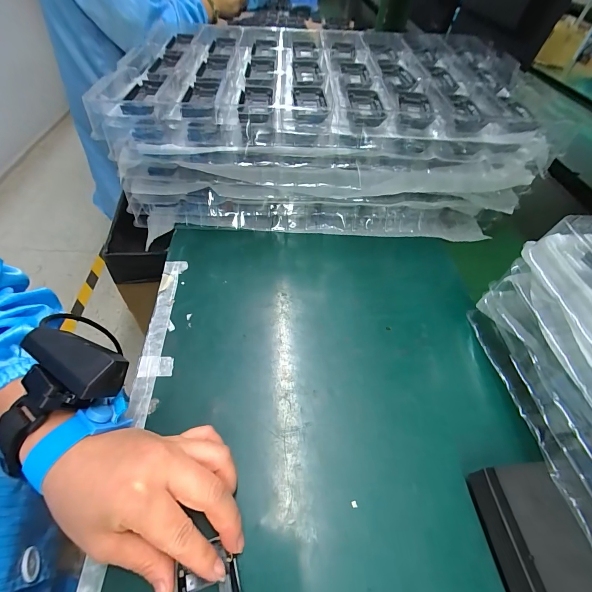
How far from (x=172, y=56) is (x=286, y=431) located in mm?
495

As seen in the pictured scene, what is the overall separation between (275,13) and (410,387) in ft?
5.206

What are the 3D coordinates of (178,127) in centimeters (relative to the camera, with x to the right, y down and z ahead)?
(-12.9, -18.4, 34.1)

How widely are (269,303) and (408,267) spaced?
0.187 m

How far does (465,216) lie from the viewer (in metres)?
0.444

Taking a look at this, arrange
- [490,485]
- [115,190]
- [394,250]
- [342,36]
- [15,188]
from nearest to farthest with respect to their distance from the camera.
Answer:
[490,485] < [394,250] < [342,36] < [115,190] < [15,188]

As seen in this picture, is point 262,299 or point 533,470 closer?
point 533,470

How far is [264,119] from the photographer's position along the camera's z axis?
0.326m

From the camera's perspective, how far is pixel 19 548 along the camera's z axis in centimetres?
20.1

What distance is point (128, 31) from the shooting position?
662 mm

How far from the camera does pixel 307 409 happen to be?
0.899ft

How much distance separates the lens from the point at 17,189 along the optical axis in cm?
148.9

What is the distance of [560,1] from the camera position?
623mm

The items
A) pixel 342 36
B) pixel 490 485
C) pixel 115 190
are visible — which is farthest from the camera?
pixel 115 190

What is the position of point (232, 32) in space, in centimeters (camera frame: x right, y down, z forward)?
(-9.8, -40.9, 48.5)

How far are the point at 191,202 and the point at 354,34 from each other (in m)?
0.373

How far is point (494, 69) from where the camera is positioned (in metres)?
0.441

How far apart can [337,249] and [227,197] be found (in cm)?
15.8

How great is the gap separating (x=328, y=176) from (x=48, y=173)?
5.903 ft

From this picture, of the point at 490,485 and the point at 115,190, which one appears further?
the point at 115,190

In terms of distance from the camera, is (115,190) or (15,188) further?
(15,188)

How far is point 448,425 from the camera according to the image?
267mm

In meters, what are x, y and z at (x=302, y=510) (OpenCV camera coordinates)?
(0.005, 0.156, 0.227)
